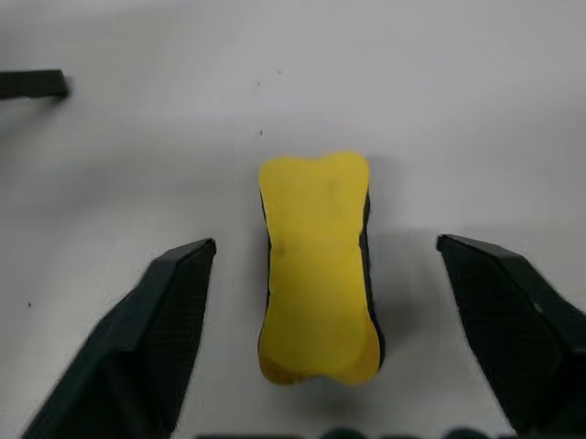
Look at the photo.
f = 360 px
Q: Please tell me whether the eraser @ [316, 265] or the surface at [482, 345] is farther from the camera. Reply in plain English.
A: That's the eraser @ [316, 265].
Q: camera to the surface at [175, 254] distance pls
A rough figure will do. Reply in plain English.
A: Roughly 8 centimetres.
Q: What's nearer the camera in this picture, the surface at [378, 354] or the surface at [246, 86]? Reply in plain English.
A: The surface at [378, 354], I think.
Q: What is the depth value of the surface at [300, 185]? A rough figure will do. Reply in plain English.
A: I'd say 11 centimetres.
Q: What is the distance between the camera and the surface at [271, 288]? A rough figure will do. Reply in plain English.
A: The camera is 10 centimetres from the surface at [271, 288].
Q: From this vantage point, how far off is the surface at [356, 176]? A rough figure will do. Reply in plain English.
A: Estimated at 11 centimetres.
Q: What's the 3D distance the surface at [246, 86] to the eraser @ [316, 265]? A rough figure will do. Reply in plain English.
A: Straight line: 9 centimetres.
Q: Give an estimate of the distance between the surface at [356, 176] and the surface at [378, 354]. A rough figure will do. Reply in plain English.
A: 5 centimetres
